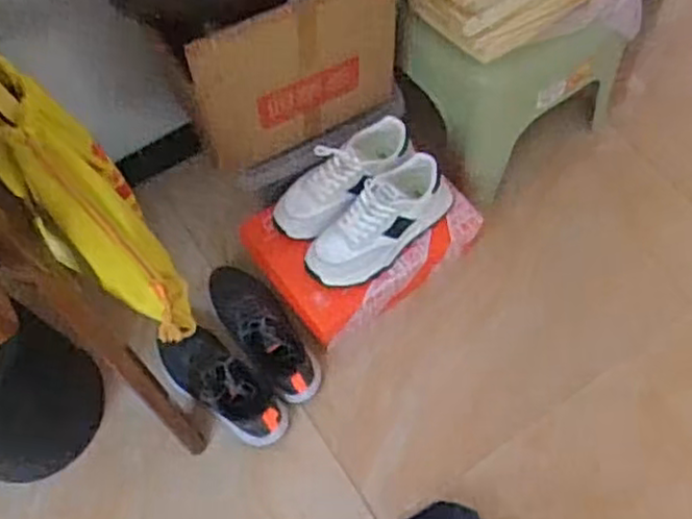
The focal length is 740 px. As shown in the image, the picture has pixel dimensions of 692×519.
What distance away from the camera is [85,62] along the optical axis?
3.899 feet

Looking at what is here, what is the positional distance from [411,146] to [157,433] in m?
0.629

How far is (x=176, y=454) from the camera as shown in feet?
3.943

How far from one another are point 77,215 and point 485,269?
72.1cm

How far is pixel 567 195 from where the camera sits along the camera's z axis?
130.4 cm

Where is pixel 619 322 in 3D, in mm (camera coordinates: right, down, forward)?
(462, 106, 1256)

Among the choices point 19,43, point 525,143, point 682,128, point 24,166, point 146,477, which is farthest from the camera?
point 682,128

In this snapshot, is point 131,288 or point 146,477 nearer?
point 131,288

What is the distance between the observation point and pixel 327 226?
1188mm

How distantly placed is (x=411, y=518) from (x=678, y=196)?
720 mm

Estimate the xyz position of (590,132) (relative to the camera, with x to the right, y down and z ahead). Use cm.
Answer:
(43.9, -22.7, 133.6)

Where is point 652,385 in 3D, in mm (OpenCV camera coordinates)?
(508, 208, 1232)

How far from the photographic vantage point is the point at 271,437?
3.927 feet

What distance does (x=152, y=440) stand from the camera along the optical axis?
120.9 cm

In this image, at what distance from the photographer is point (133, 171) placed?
142.8 centimetres

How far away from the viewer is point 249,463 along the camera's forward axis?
1.194 metres

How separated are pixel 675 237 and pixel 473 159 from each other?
0.378 m

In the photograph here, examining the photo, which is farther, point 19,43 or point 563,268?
point 563,268

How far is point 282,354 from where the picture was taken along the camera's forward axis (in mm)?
1227

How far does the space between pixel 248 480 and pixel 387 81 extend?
2.264ft

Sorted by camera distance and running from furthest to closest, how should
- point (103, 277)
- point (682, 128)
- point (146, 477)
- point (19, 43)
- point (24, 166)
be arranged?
1. point (682, 128)
2. point (146, 477)
3. point (19, 43)
4. point (103, 277)
5. point (24, 166)

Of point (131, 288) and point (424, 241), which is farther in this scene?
point (424, 241)

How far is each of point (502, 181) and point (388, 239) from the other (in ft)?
0.938
